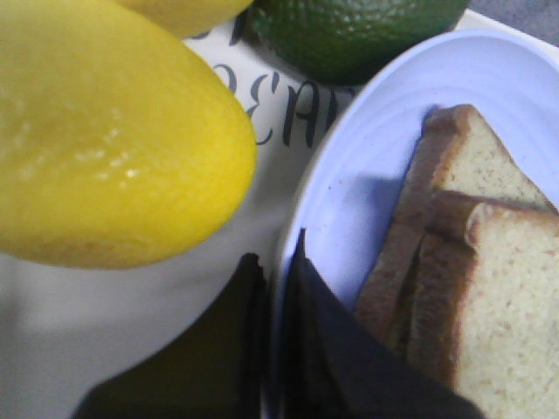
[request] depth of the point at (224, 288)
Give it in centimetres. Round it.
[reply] 10 cm
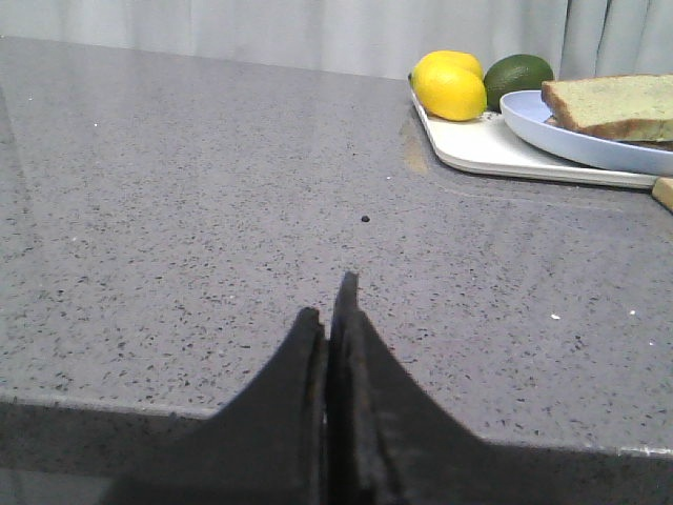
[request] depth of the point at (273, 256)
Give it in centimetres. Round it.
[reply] 28 cm
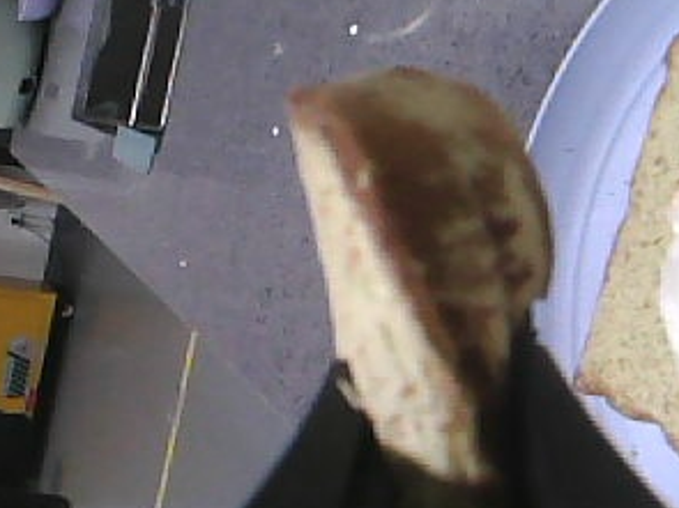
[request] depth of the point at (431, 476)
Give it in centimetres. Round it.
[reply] 9 cm
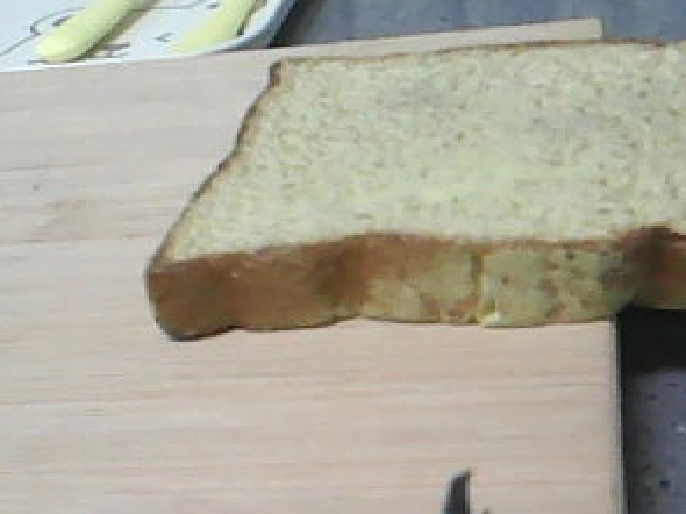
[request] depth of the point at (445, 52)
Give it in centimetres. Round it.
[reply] 33 cm
